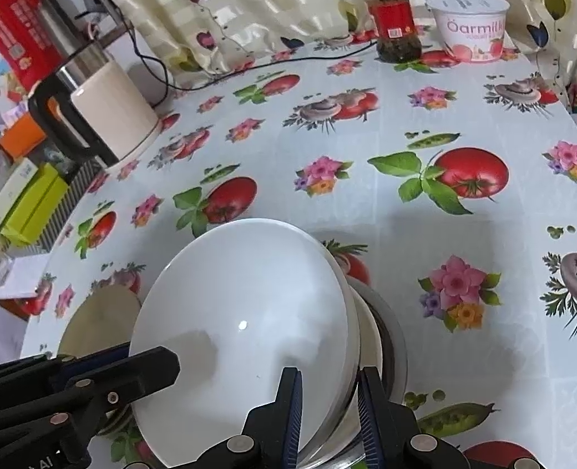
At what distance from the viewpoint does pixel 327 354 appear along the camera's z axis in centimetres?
14.3

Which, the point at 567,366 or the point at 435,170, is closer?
the point at 567,366

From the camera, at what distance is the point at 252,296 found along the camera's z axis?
6.74 inches

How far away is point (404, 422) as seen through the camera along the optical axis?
3.12 inches

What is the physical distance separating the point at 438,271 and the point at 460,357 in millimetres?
65

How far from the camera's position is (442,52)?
0.423 m

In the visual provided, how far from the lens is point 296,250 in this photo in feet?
0.496

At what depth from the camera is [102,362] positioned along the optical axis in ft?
0.464

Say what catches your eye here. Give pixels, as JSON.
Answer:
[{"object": "metal bowl", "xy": [390, 345]}]

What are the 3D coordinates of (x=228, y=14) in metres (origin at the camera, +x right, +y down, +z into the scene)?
(-0.116, -0.398, 0.517)

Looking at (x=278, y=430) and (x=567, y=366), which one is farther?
(x=567, y=366)

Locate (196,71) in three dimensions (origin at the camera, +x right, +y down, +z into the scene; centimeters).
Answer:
(-19.7, -34.4, 64.2)

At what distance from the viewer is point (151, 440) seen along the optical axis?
4.87 inches

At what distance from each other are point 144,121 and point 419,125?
1.545 feet

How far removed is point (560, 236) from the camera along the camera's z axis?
198 mm

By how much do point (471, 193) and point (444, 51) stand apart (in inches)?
12.19

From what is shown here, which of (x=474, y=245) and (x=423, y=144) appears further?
(x=423, y=144)

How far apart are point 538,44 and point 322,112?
15.00 inches
